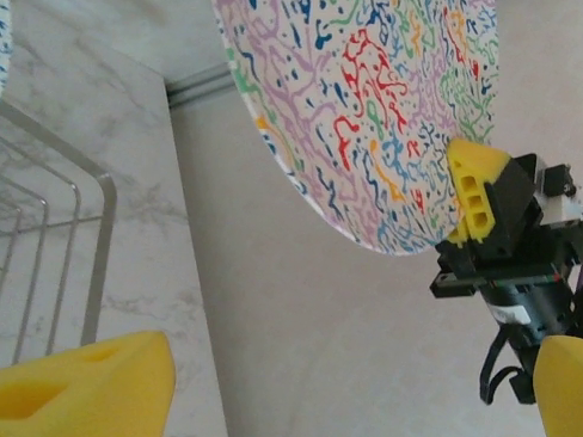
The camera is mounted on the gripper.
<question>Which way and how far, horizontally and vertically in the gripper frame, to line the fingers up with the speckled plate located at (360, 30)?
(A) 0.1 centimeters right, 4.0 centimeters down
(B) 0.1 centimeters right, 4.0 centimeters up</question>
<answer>(B)</answer>
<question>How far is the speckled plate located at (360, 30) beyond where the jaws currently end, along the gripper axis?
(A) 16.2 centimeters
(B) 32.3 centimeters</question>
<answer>(A)</answer>
